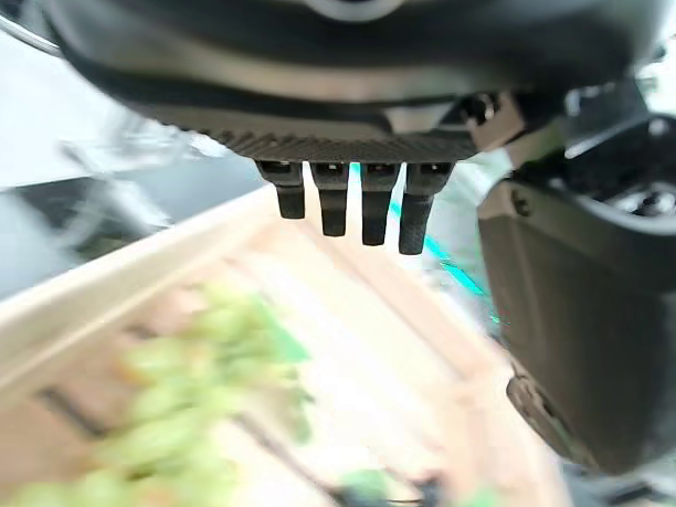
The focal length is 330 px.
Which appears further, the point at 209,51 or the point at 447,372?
the point at 447,372

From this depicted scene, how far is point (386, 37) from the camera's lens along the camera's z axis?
0.04 metres

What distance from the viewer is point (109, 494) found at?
0.508 ft

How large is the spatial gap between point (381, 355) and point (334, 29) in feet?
1.14

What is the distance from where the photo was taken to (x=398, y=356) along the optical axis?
370mm

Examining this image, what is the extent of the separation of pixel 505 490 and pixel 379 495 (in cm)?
10.3

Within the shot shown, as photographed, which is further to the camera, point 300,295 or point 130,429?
point 300,295

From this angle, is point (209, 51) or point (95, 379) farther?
point (95, 379)

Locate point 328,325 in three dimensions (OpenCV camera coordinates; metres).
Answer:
(-0.009, 0.072, 0.334)

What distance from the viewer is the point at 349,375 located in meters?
0.32

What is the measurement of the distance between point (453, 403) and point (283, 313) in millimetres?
227

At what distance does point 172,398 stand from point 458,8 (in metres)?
0.20

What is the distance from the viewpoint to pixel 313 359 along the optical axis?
290 mm

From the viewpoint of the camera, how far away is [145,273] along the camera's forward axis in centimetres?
17.3

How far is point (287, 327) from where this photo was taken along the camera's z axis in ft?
0.94

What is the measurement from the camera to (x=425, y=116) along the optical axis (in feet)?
0.19

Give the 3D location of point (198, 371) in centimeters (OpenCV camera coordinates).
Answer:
(-8.0, 6.8, 19.4)
